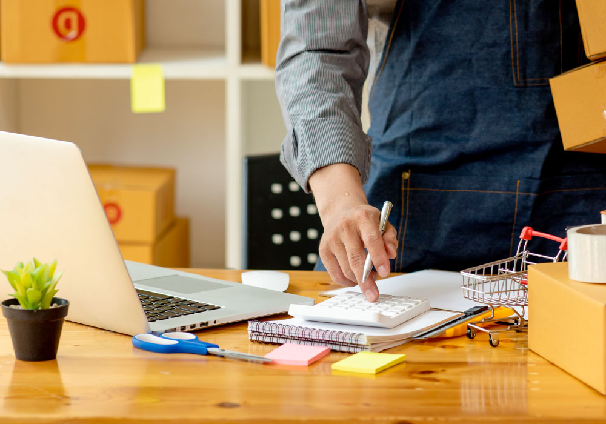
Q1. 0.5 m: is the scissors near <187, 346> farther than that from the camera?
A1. Yes

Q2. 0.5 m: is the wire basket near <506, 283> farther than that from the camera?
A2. Yes

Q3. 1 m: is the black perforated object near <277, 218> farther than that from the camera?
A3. Yes

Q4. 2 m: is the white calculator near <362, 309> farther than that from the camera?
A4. No

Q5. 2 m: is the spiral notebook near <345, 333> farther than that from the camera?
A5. No

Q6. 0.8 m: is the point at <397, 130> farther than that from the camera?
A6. Yes

